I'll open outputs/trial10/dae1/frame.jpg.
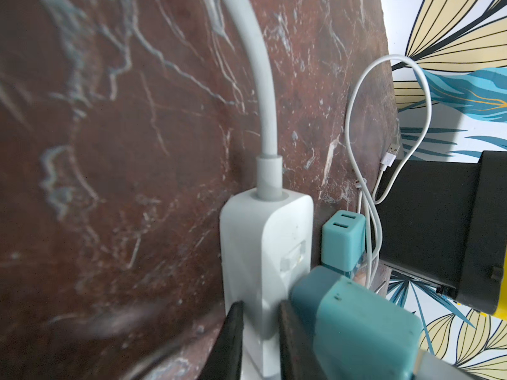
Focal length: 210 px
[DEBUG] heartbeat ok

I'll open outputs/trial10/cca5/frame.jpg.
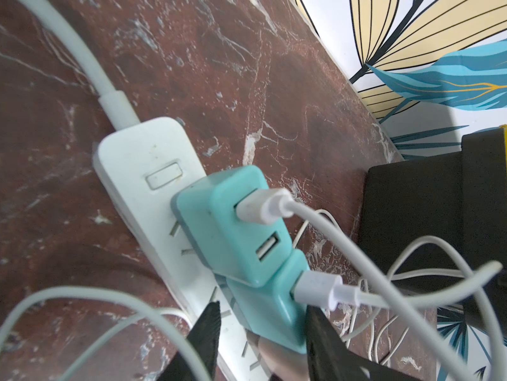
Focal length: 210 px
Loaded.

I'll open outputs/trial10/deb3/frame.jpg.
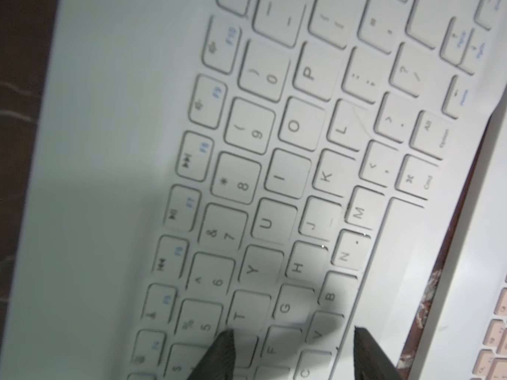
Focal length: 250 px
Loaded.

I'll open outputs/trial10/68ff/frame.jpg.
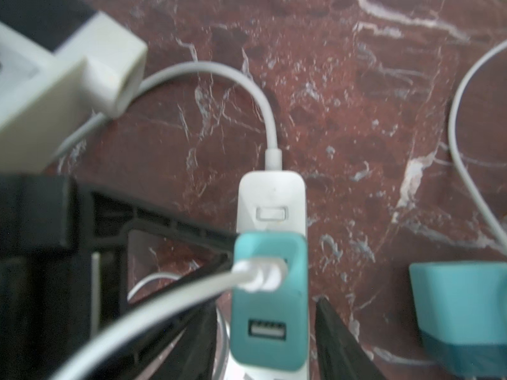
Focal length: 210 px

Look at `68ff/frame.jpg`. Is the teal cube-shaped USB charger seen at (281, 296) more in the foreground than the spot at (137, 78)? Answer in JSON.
{"answer": true}

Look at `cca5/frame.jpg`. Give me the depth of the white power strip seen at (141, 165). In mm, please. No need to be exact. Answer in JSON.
{"answer_mm": 99}

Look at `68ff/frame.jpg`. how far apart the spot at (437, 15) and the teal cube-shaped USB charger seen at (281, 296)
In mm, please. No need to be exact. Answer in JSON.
{"answer_mm": 230}

